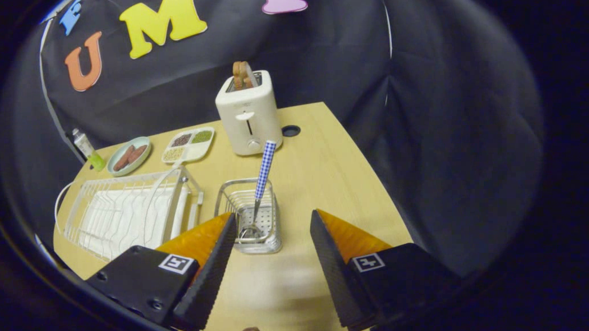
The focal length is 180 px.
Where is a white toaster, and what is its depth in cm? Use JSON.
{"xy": [247, 105], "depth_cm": 34.1}
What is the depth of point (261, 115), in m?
0.36
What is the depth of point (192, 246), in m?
0.09
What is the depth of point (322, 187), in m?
0.32
